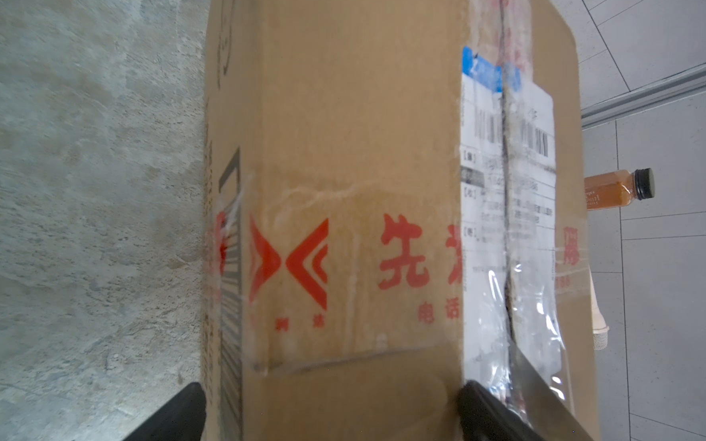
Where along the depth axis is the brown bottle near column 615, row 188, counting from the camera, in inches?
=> 17.7
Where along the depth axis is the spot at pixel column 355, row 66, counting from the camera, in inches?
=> 3.0
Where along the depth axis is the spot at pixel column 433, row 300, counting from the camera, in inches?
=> 3.4
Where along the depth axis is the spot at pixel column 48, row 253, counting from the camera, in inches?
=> 4.5
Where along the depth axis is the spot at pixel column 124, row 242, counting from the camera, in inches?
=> 5.1
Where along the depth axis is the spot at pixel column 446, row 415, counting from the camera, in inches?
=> 3.3
